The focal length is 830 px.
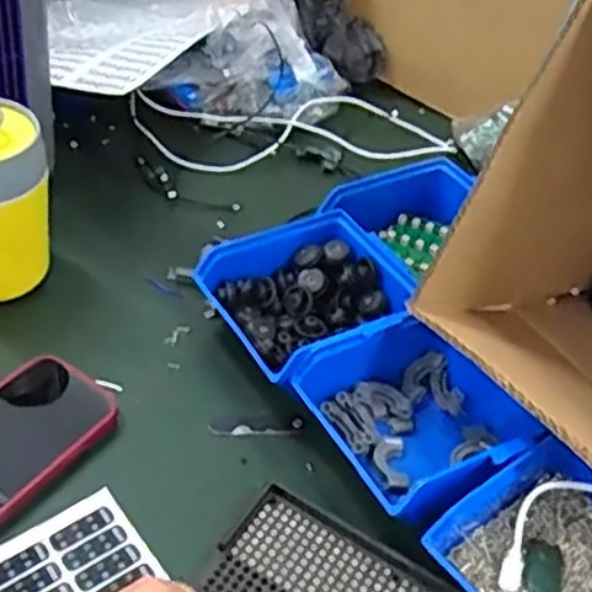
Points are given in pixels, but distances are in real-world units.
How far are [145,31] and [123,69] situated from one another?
122 mm

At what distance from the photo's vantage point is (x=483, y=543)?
1.639ft

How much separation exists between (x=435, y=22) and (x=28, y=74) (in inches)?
16.27

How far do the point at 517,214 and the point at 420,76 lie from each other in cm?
40.0

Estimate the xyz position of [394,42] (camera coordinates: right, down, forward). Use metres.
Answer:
(0.104, -0.271, 0.903)

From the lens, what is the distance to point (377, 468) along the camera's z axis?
1.799 feet

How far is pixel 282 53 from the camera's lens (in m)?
0.814

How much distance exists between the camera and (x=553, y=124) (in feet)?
1.640

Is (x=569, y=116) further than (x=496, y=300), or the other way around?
(x=496, y=300)

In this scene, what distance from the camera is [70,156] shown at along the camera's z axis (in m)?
0.792

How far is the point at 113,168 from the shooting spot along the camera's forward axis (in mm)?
774

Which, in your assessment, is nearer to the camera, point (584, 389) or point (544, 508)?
point (544, 508)

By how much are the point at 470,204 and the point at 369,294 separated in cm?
14.3

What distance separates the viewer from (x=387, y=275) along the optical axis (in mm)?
635

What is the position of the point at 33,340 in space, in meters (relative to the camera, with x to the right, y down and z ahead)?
(-0.194, 0.033, 0.603)

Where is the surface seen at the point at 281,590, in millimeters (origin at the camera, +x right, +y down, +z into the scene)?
(-9, 166, 472)

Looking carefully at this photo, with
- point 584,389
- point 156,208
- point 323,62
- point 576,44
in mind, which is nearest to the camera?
point 576,44

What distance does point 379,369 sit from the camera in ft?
1.939

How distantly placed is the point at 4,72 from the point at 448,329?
40.9cm

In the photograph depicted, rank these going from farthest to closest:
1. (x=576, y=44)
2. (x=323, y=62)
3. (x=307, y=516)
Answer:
(x=323, y=62), (x=307, y=516), (x=576, y=44)

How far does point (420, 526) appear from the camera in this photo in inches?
19.17

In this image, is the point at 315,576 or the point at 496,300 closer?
the point at 315,576

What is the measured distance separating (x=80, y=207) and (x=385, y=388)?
33.4cm
